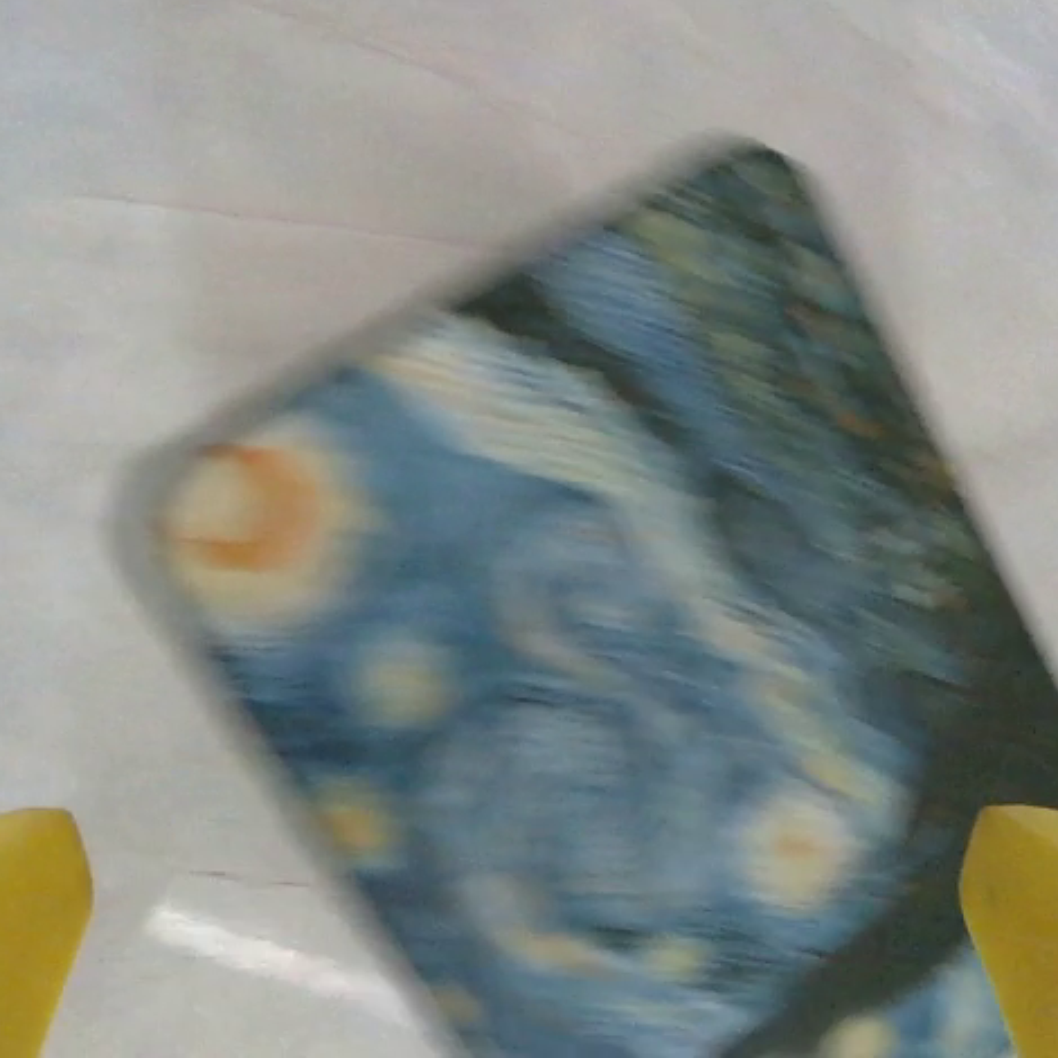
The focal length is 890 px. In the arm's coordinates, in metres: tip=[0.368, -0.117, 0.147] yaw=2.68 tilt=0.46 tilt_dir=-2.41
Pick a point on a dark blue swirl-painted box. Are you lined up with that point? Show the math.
Dark blue swirl-painted box: pixel (599, 597)
Where the gripper would land: (465, 723)
Gap right in the picture ≈ 0.022 m
Gap up in the picture ≈ 0.020 m
Picture right, in the arm's axes = (cos(yaw), sin(yaw)) = (cos(2.68), sin(2.68)) = (-0.895, 0.445)
Picture up, in the arm's axes = (-sin(yaw), cos(yaw)) = (-0.445, -0.895)
Move = gap right * picture right + gap up * picture up = 0.022 * (-0.895, 0.445) + 0.020 * (-0.445, -0.895) = (-0.029, -0.008) m
New position = tip + move = (0.368, -0.117) + (-0.029, -0.008) = (0.339, -0.125) m
Distance to move = sqrt((-0.029)^2 + (-0.008)^2) = 0.030 m
Lined up (within 0.02 m)? 0.030 >= 0.02, so no
